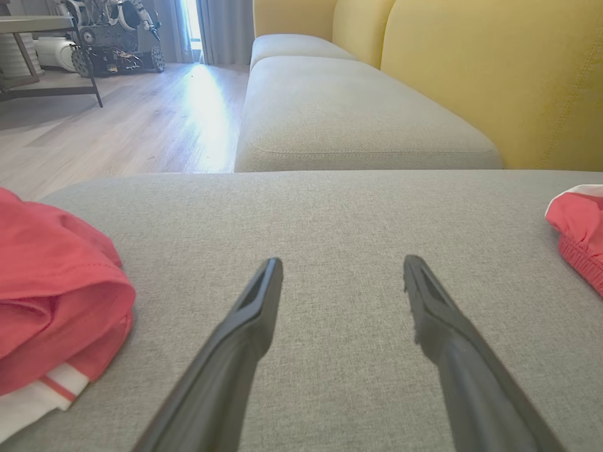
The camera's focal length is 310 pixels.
Quick one: depth of pixel (x=571, y=248) in metres? Format: JSON

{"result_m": 0.225}

Find the distance between pixel (x=475, y=32) and the camera. Report lengths in metres. Format: JSON

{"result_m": 0.758}

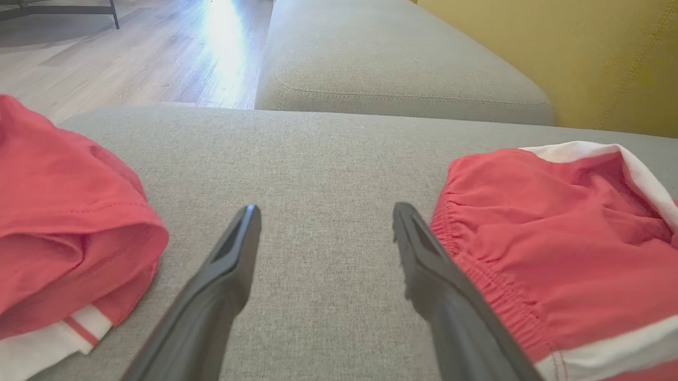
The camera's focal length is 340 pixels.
Quick one: depth of pixel (x=408, y=321) in metres? Format: JSON

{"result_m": 0.189}

Find the distance between pixel (x=542, y=160) and the camera. Report lengths in metres. Format: JSON

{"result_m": 0.291}

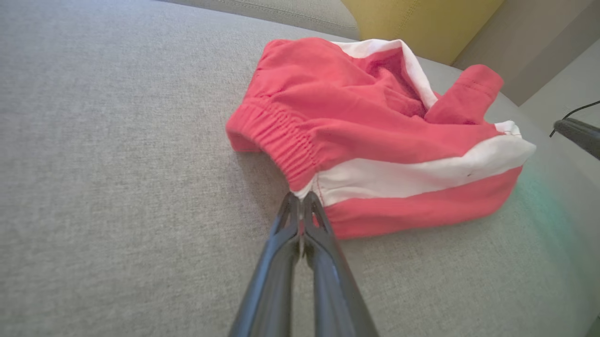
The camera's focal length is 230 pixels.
Quick one: depth of pixel (x=151, y=221) in metres? Format: JSON

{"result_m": 0.109}

Find the distance between pixel (x=236, y=78) and the camera. Report lengths in metres. Format: JSON

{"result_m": 0.188}

